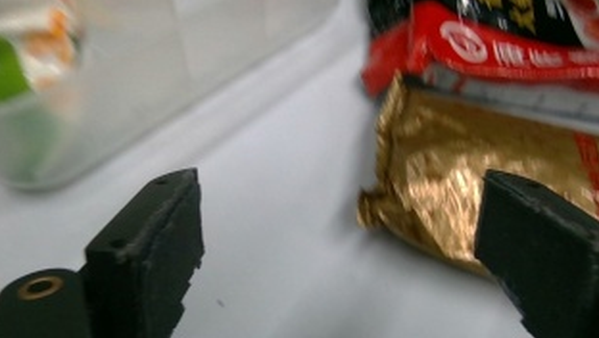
Camera distance of the surface at (432, 85), in centimetres? Just the number.
21.7

Now find how far the surface at (6, 12) is from the surface at (432, 85). Report lengths in centimetres. Just the number.
18.5

Out of the surface at (323, 290) and the surface at (419, 20), which is closer in?
surface at (323, 290)

Tell me how far it is between the surface at (419, 20) and the surface at (310, 210). Report lengths in centimetres. Just the number.
12.0

Is the surface at (6, 12) more than 8.8 centimetres from where the picture was taken?
Yes.

From where this photo was taken, how far away is the surface at (310, 210), in centimetres? Just the number.
17.6

